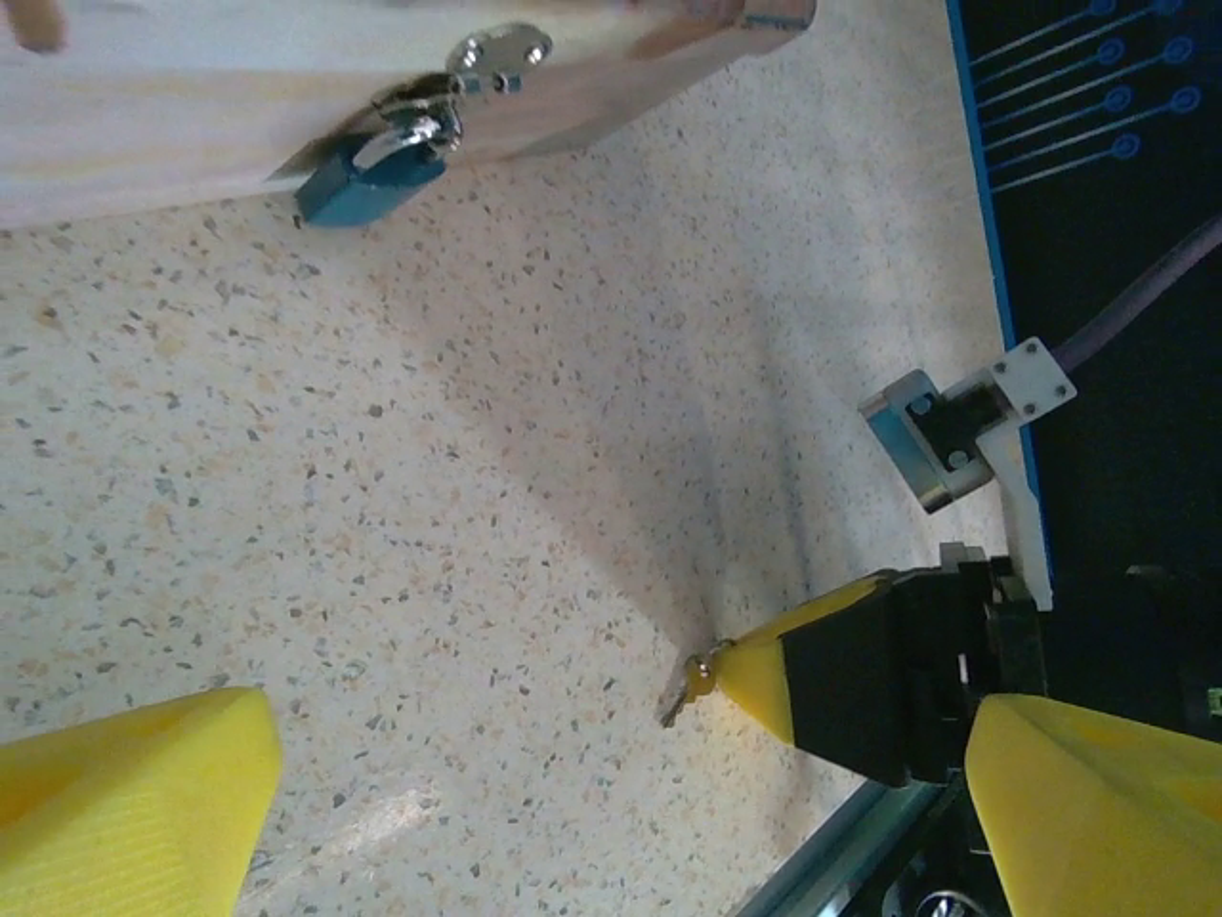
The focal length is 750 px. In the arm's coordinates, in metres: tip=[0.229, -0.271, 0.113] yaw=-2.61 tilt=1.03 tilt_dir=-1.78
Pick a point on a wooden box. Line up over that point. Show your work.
Wooden box: pixel (193, 98)
Spot straight below the gripper: (274, 680)
Offset right in the image ≈ -0.047 m
Offset up in the image ≈ 0.086 m
Image right, in the arm's axes = (cos(yaw), sin(yaw)) = (cos(-2.61), sin(-2.61)) = (-0.862, -0.507)
Image up, in the arm's axes = (-sin(yaw), cos(yaw)) = (0.507, -0.862)
Move = offset right × image right + offset up × image up = -0.047 × (-0.862, -0.507) + 0.086 × (0.507, -0.862) = (0.084, -0.050) m
Goal = tip + move = (0.229, -0.271) + (0.084, -0.050) = (0.313, -0.321) m
Distance to move = √(0.084² + (-0.050)²) = 0.098 m
Lined up to begin with (within 0.02 m)? 0.098 ≥ 0.02, so no
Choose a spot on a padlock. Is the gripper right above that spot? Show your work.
Padlock: pixel (373, 176)
Spot straight below the gripper: (274, 680)
Offset right in the image ≈ -0.008 m, after correcting for the viewing angle (in raw pixels, the point is right of the landing spot)
Offset up in the image ≈ 0.100 m
Image right, in the arm's axes = (cos(yaw), sin(yaw)) = (cos(-2.61), sin(-2.61)) = (-0.862, -0.507)
Image up, in the arm's axes = (-sin(yaw), cos(yaw)) = (0.507, -0.862)
Move = offset right × image right + offset up × image up = -0.008 × (-0.862, -0.507) + 0.100 × (0.507, -0.862) = (0.058, -0.082) m
Goal = tip + move = (0.229, -0.271) + (0.058, -0.082) = (0.287, -0.353) m
Distance to move = √(0.058² + (-0.082)²) = 0.100 m
Lined up (within 0.02 m)? 0.100 ≥ 0.02, so no
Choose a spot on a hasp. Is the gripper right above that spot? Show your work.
Hasp: pixel (487, 58)
Spot straight below the gripper: (274, 680)
Offset right in the image ≈ -0.009 m, after correcting for the viewing angle (in raw pixels, the point is right of the landing spot)
Offset up in the image ≈ 0.105 m
Image right, in the arm's axes = (cos(yaw), sin(yaw)) = (cos(-2.61), sin(-2.61)) = (-0.862, -0.507)
Image up, in the arm's axes = (-sin(yaw), cos(yaw)) = (0.507, -0.862)
Move = offset right × image right + offset up × image up = -0.009 × (-0.862, -0.507) + 0.105 × (0.507, -0.862) = (0.061, -0.086) m
Goal = tip + move = (0.229, -0.271) + (0.061, -0.086) = (0.290, -0.357) m
Distance to move = √(0.061² + (-0.086)²) = 0.105 m
Lined up (within 0.02 m)? 0.105 ≥ 0.02, so no
